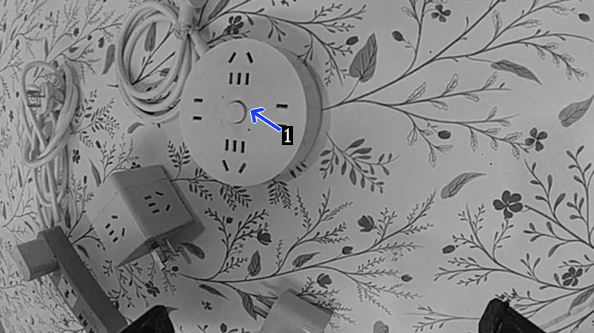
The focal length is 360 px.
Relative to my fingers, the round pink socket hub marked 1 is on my left.
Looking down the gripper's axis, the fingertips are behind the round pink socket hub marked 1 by 6.2 in.
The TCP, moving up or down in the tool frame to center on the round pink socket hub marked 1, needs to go 0.3 in up.
